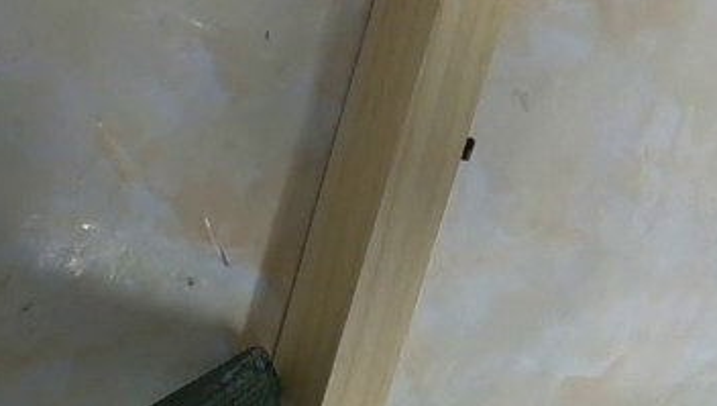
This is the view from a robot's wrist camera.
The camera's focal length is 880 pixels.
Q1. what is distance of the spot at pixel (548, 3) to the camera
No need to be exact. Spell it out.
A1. seventeen centimetres

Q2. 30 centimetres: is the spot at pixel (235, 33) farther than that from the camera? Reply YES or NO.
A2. NO

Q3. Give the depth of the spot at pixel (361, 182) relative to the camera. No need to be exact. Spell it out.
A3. fifteen centimetres

